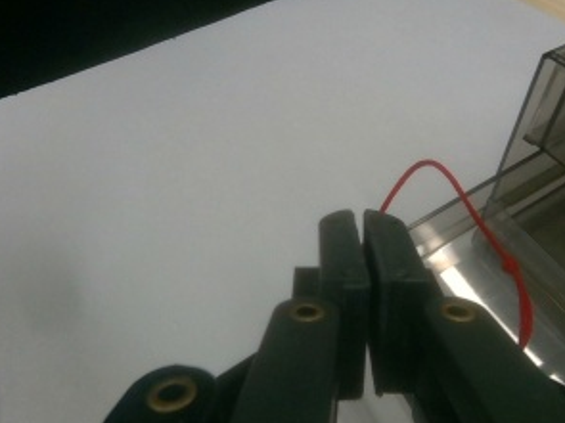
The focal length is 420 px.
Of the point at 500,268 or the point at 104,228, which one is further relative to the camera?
the point at 104,228

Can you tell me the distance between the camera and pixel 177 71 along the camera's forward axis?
0.32 metres

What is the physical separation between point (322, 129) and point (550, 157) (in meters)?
0.14

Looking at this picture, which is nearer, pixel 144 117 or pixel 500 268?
pixel 500 268

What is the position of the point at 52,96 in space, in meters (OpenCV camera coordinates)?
(-0.167, -0.084, 0.319)

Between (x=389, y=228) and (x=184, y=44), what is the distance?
0.980ft

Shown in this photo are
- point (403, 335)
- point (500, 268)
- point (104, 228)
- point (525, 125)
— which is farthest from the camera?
point (104, 228)

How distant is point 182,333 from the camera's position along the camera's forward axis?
0.20 meters

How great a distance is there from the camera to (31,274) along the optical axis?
0.746ft

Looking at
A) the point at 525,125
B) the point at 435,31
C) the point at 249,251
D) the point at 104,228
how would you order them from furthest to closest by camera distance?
the point at 435,31, the point at 104,228, the point at 249,251, the point at 525,125

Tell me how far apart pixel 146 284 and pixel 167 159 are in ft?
0.28

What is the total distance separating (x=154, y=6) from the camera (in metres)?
0.37

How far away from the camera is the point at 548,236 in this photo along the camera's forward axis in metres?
0.19

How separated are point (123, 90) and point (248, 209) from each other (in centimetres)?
15.2

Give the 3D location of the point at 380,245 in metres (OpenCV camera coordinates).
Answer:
(0.020, 0.007, 0.082)

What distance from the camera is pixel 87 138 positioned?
286mm

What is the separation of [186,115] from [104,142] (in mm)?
55

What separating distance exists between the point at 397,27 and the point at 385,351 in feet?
0.98

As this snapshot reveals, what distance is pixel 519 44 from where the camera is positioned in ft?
0.93

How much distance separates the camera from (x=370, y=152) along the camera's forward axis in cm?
24.2

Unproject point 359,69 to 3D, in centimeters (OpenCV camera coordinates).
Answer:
(5.4, -9.9, 28.8)

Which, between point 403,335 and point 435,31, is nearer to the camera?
point 403,335

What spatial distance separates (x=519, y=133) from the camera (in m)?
0.13
